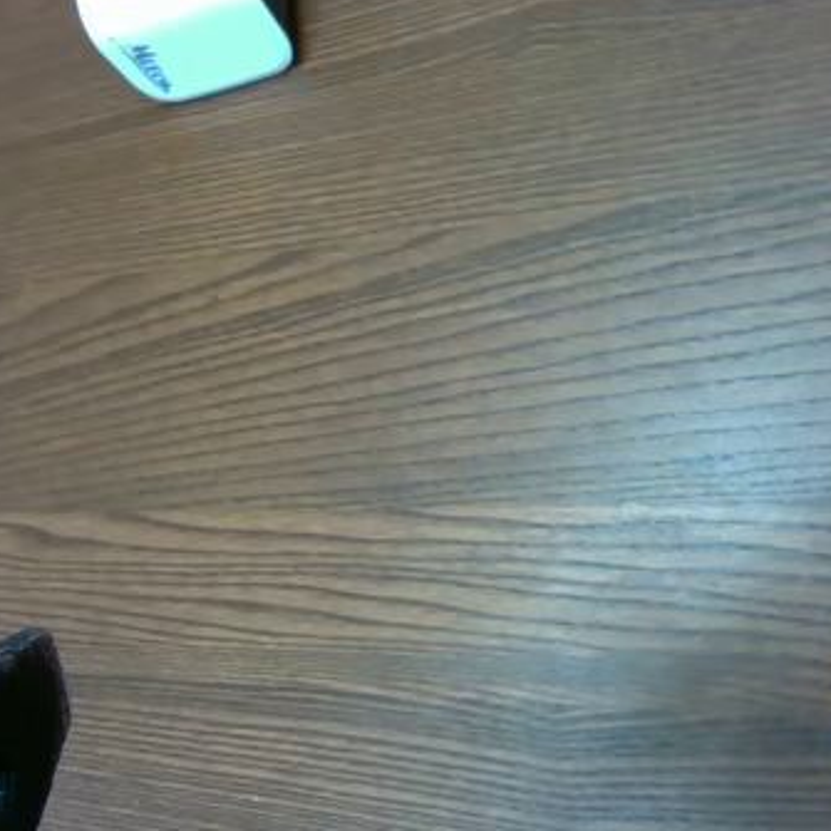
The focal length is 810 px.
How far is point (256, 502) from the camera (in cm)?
35.5
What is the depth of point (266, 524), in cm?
35.2
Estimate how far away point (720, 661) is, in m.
0.28
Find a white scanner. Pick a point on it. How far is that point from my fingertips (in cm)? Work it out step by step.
Where the fingertips would meet: pixel (447, 676), depth ≈ 9.5 cm
White scanner: pixel (184, 8), depth ≈ 35.5 cm
Forward = object depth − fingertip depth = 35.5 − 9.5 = 26.0 cm
Right of the fingertips ≈ -11.7 cm
Down from the fingertips ≈ -20.0 cm
Straight-line distance = √(forward² + right² + down²) = √(26.0² + (-11.7)² + (-20.0)²) = 34.8 cm
